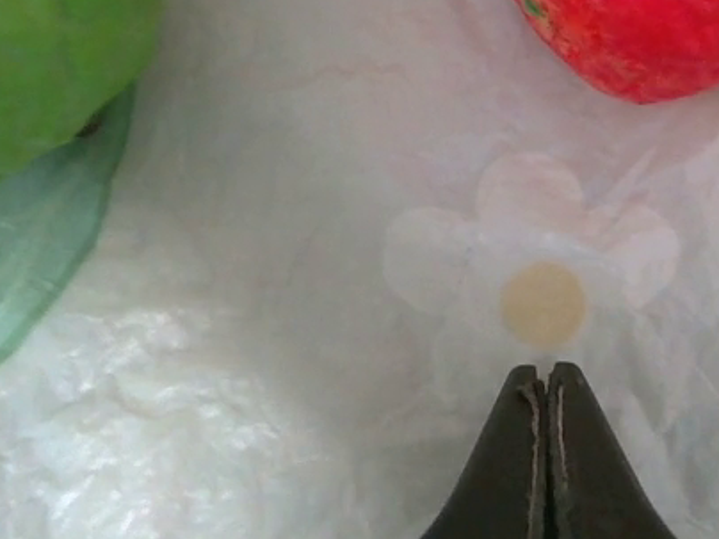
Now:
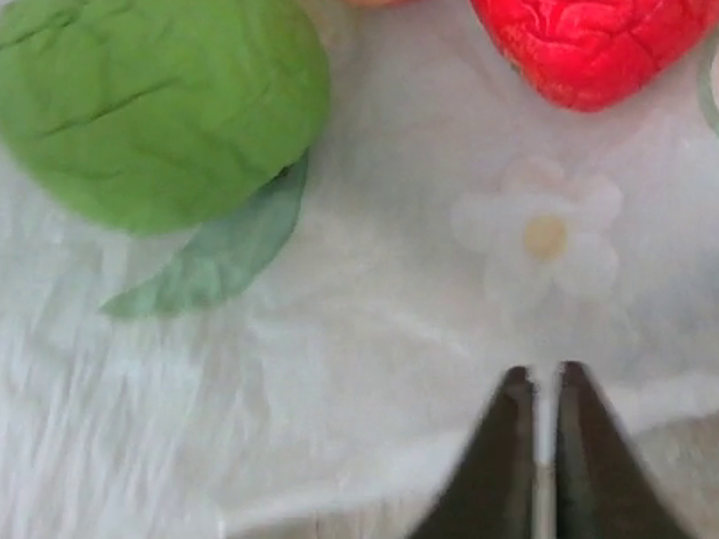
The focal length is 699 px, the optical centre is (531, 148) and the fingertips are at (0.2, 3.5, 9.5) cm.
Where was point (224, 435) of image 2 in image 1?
out of view
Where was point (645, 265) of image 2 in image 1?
[709, 364]
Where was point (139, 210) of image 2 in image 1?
out of view
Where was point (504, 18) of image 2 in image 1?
out of view
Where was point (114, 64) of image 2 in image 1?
out of view
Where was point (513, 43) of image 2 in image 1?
out of view
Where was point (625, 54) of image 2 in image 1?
out of view
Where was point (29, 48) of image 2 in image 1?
out of view
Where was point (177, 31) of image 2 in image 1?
out of view
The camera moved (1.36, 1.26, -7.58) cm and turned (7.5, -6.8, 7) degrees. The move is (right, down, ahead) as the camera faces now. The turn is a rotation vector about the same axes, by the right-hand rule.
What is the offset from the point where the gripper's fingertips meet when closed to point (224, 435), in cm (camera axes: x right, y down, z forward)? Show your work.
Match in image 1: out of view, so can't triangulate
Estimated depth ≈ 16.3 cm
Right of the camera = (x - centre x) * depth / focal length = (224 - 531) * 16.3 / 699 = -7.2 cm
Down from the camera = (y - centre y) * depth / focal length = (435 - 148) * 16.3 / 699 = 6.7 cm
Offset = (right, down, depth) - fingertips = (-7.2, 6.7, 16.3) - (0.2, 3.5, 9.5) = (-7.4, 3.2, 6.8) cm
Would the fingertips close on that exact spot? no
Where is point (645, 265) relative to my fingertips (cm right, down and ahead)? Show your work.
Match in image 1: (709, 364)
Lens distortion: small
With the camera's turn undone = (709, 364) rotated by (-7.5, 6.8, -7) degrees = (846, 449)
Shift in x = 846 - 645 = 201 px
Pixels from centre = 846 - 531 = 315 px
Depth = (focal length * move right - pixels from centre * move ahead) / shift = (699 * 1.36 - 315 * (-7.58)) / 201 = (950.64 - (-2387.7)) / 201 = 3338.34 / 201 = 16.6 cm
Right of the camera = (x - centre x) * depth / focal length = (645 - 531) * 16.6 / 699 = 2.7 cm
Down from the camera = (y - centre y) * depth / focal length = (265 - 148) * 16.6 / 699 = 2.8 cm
Offset = (right, down, depth) - fingertips = (2.7, 2.8, 16.6) - (0.2, 3.5, 9.5) = (2.5, -0.7, 7.1) cm
Would the fingertips close on that exact spot? no
